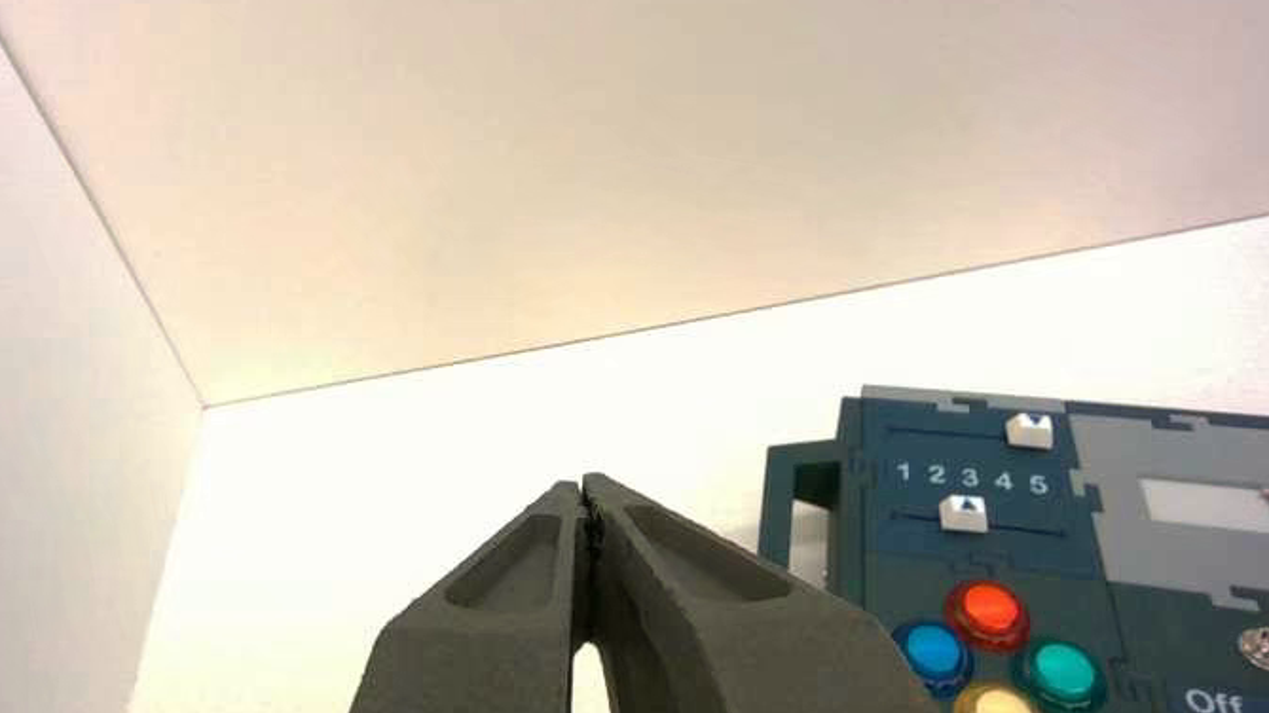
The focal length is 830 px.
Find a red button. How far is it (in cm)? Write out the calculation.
Position in the image: (983, 609)
Edges: (965, 639), (1012, 592)
Size in pixels = √((1012 - 965)² + (639 - 592)²) = 66 px
True size ≈ 2.9 cm
Depth = focal length × true size / size in pixels = 830 × 2.9 / 66 = 36.5 cm
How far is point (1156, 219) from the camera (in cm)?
62.0
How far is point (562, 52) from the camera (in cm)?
49.4
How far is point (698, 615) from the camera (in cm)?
8.4
